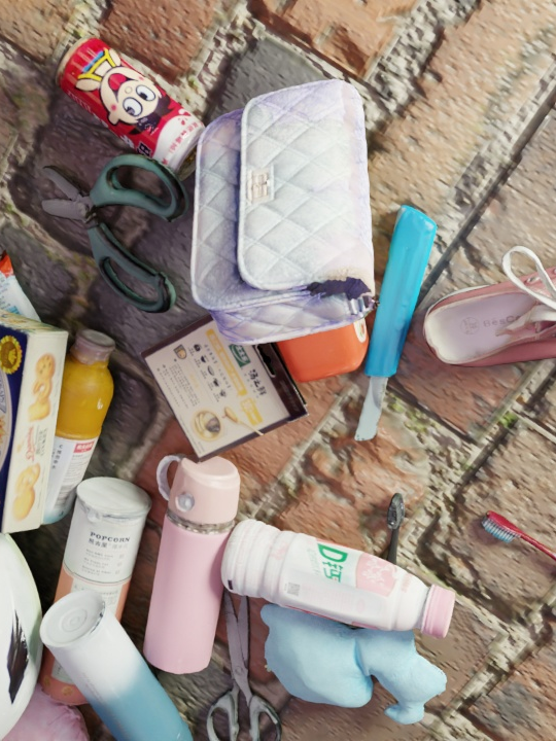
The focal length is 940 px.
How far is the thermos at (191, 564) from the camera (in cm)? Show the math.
Edge pixels: (198, 462), (183, 674)
Real size parallel to the image plane ≈ 19.7 cm
Size in pixels = sqrt((198 - 183)^2 + (674 - 462)^2) = 213 px
Distance from the camera = focal length * real size / size in pixels = 940 * 19.7 / 213 = 86.9 cm
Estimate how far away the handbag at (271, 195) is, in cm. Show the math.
Edge pixels: (281, 89), (281, 341)
Real size parallel to the image plane ≈ 19.0 cm
Size in pixels = 341 - 89 = 252 px
Distance from the camera = focal length * real size / size in pixels = 940 * 19.0 / 252 = 70.9 cm
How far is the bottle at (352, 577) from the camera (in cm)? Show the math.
Edge pixels: (224, 551), (453, 612)
Real size parallel to the image plane ≈ 20.6 cm
Size in pixels = sqrt((453 - 224)^2 + (612 - 551)^2) = 237 px
Distance from the camera = focal length * real size / size in pixels = 940 * 20.6 / 237 = 81.7 cm
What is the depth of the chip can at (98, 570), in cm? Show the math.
Edge pixels: (118, 479), (62, 702)
Real size parallel to the image plane ≈ 22.1 cm
Size in pixels = sqrt((118 - 62)^2 + (702 - 479)^2) = 230 px
Distance from the camera = focal length * real size / size in pixels = 940 * 22.1 / 230 = 90.3 cm
